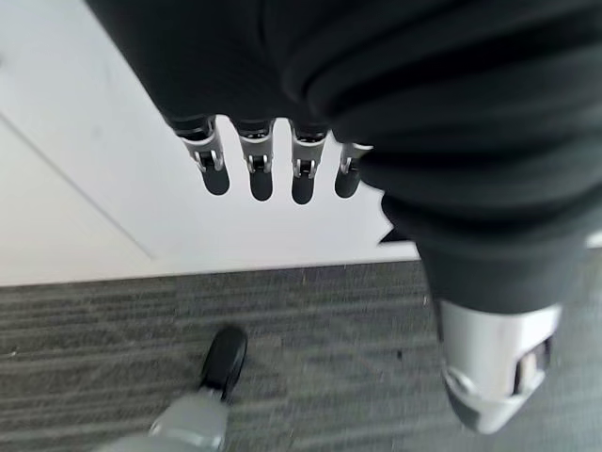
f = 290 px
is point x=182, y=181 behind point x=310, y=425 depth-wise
no

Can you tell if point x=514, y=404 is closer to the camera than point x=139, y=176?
yes

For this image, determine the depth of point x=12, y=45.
about 6.2 inches

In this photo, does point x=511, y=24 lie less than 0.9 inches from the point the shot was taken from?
no

